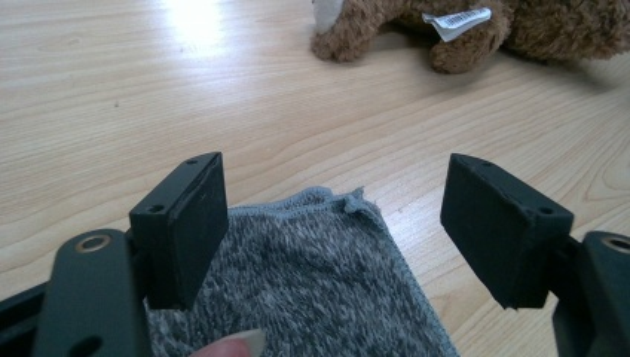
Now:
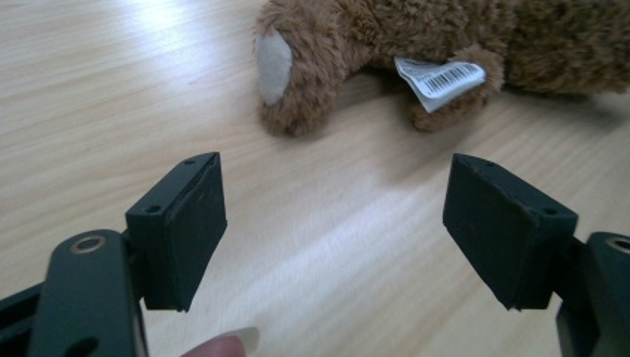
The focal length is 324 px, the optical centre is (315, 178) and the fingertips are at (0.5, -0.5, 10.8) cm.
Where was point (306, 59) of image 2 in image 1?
out of view
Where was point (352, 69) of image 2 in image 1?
[388, 17]
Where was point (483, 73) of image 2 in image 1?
[490, 13]
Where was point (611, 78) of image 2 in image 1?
[598, 43]
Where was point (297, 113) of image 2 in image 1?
[344, 39]
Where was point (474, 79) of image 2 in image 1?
[483, 16]
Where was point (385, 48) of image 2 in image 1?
[415, 3]
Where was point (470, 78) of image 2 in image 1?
[480, 15]
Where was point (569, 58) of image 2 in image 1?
[564, 23]
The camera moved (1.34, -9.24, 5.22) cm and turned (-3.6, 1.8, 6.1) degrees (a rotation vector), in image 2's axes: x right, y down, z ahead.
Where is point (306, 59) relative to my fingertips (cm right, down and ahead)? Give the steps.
Match in image 1: out of view, so can't triangulate
Estimated depth ≈ 19.6 cm
Right of the camera = (x - centre x) * depth / focal length = (306 - 315) * 19.6 / 324 = -0.5 cm
Down from the camera = (y - centre y) * depth / focal length = (59 - 178) * 19.6 / 324 = -7.2 cm
Offset = (right, down, depth) - fingertips = (-0.5, -7.2, 19.6) - (0.5, -0.5, 10.8) = (-1.0, -6.7, 8.8) cm
If I closed now, would that point be between the fingertips? no
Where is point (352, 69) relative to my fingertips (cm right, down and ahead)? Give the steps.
Match in image 1: (388, 17)
Lens distortion: small
Corrected for the turn = (388, 17) rotated by (3.6, -1.8, -6.1) degrees = (361, -15)
Shift in y = -15 - 69 = -84 px
Pixels from centre = -15 - 178 = -193 px
Depth = (focal length * move down - pixels from centre * move ahead) / shift = (324 * (-9.24) - (-193) * 5.22) / (-84) = (-2993.76 - (-1007.46)) / (-84) = -1986.3 / (-84) = 23.6 cm
Right of the camera = (x - centre x) * depth / focal length = (352 - 315) * 23.6 / 324 = 2.7 cm
Down from the camera = (y - centre y) * depth / focal length = (69 - 178) * 23.6 / 324 = -7.9 cm
Offset = (right, down, depth) - fingertips = (2.7, -7.9, 23.6) - (0.5, -0.5, 10.8) = (2.2, -7.4, 12.8) cm
If I closed now, would that point be between the fingertips? no
